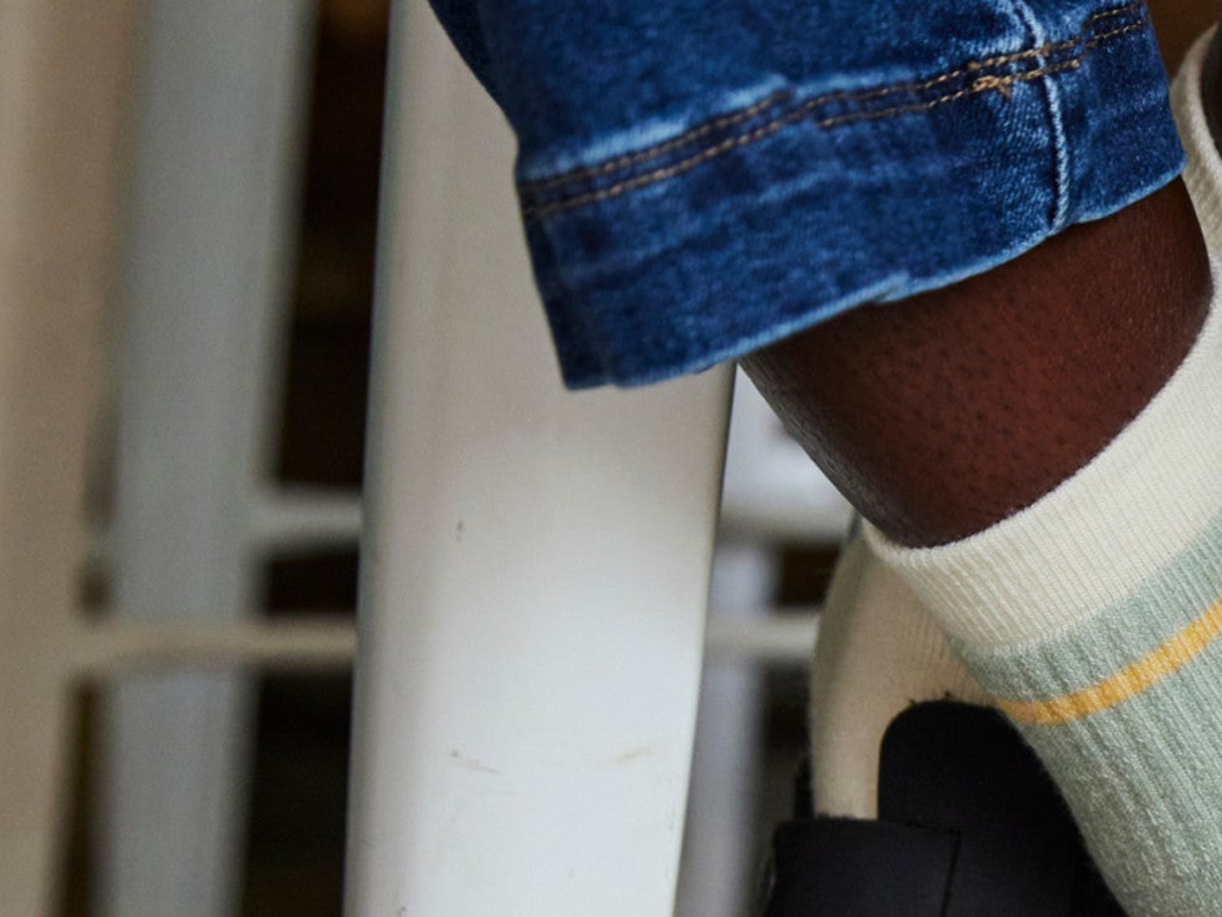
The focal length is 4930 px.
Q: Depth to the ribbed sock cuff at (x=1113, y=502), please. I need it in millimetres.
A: 896 mm.
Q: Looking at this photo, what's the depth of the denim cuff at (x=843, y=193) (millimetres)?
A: 840 mm.
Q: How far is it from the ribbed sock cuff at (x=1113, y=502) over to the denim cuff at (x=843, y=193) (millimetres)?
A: 86 mm.
